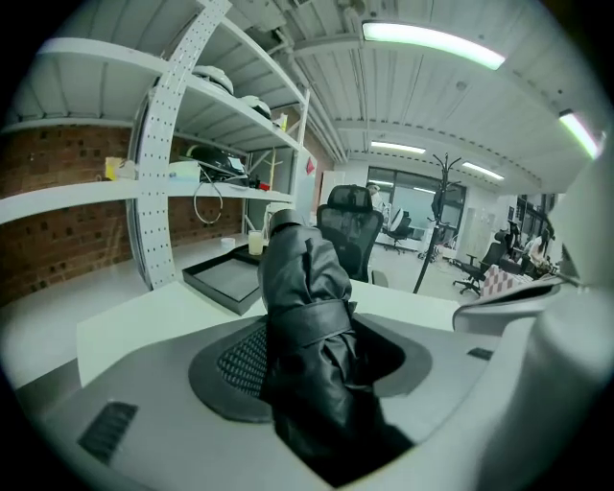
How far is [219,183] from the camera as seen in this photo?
0.562m

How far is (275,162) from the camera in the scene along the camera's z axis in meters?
1.211

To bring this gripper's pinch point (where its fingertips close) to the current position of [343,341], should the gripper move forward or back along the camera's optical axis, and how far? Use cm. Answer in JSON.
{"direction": "back", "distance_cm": 3.1}

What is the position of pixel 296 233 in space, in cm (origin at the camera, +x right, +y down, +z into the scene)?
(-1.1, -0.9, 11.7)

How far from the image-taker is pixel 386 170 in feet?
13.527

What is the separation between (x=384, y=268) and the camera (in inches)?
103.39

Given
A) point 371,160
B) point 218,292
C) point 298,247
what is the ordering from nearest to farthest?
point 298,247 → point 218,292 → point 371,160

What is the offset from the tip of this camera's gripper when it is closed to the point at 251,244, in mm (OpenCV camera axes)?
(-216, -56, 388)

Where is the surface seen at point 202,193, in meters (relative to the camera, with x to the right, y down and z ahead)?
(-0.430, -0.208, 0.490)

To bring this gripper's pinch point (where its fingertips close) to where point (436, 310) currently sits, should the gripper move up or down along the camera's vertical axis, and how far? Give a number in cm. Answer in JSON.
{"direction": "down", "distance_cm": 13.3}

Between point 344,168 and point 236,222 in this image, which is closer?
point 236,222

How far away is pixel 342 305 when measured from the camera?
0.308 feet

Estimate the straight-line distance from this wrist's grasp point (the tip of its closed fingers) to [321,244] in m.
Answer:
0.054

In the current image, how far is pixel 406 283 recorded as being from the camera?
2125mm

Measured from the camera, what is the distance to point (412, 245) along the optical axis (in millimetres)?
4077

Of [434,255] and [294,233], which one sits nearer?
[294,233]

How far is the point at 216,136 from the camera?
83.1cm

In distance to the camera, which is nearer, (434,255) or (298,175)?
(298,175)

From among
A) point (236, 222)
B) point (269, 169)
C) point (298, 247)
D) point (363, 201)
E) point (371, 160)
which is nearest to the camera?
point (298, 247)

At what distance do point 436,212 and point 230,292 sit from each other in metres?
1.755

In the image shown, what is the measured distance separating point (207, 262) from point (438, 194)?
188.1cm

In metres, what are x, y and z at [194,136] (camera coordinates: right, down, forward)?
(-0.846, -0.793, 0.746)

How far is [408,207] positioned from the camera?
4.098m

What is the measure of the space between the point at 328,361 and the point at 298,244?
8.0 centimetres

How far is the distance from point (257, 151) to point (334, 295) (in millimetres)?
1511

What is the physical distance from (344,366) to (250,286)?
33.5cm

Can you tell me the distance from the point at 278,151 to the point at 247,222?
77.5 centimetres
